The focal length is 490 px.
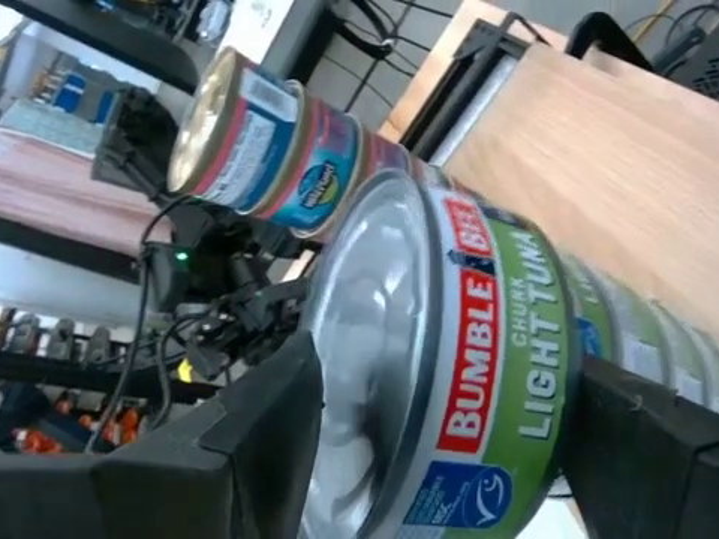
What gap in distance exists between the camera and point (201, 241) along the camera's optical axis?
548mm

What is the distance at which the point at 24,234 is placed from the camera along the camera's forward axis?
9.719 feet

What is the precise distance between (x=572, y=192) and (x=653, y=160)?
0.051m

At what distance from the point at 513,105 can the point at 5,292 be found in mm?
4527

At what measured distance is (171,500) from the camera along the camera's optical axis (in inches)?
1.96

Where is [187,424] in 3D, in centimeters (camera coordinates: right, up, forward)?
(-2.3, -2.1, 6.7)

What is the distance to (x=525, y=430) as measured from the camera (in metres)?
0.085

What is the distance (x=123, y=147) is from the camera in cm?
59.8

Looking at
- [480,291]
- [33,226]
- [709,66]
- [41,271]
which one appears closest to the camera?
[480,291]

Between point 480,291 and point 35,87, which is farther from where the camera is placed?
point 35,87

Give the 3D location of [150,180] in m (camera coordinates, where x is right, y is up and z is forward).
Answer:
(-0.251, 0.107, 0.600)

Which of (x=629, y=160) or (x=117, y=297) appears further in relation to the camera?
(x=117, y=297)

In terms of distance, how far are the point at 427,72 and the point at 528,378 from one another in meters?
0.774

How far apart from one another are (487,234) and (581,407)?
0.037 metres

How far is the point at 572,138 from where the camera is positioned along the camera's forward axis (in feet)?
1.038

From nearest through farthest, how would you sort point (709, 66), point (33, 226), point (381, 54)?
point (709, 66)
point (381, 54)
point (33, 226)

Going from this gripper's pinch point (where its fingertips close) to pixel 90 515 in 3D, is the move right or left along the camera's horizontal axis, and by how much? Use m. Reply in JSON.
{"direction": "left", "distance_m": 0.038}

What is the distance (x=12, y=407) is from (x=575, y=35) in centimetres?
109.4

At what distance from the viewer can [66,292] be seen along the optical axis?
3.971 metres

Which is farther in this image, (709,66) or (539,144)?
(709,66)

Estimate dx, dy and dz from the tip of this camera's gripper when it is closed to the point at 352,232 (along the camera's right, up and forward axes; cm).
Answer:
(-1.8, 2.8, 1.4)

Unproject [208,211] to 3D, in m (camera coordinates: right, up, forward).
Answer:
(-0.173, 0.066, 0.574)

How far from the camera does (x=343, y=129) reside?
284mm

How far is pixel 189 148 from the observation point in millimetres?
273

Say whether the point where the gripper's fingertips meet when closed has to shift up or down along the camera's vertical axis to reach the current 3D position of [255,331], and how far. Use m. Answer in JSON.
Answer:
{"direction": "down", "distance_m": 0.042}

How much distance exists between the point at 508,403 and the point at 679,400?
2.6cm

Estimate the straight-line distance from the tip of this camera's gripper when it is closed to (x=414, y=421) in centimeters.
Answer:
2.8
